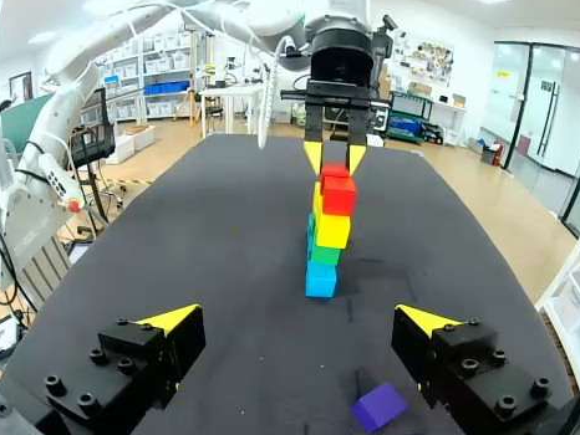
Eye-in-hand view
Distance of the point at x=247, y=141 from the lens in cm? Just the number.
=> 73
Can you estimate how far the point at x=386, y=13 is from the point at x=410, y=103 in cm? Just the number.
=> 173
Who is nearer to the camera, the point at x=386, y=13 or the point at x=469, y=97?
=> point at x=386, y=13
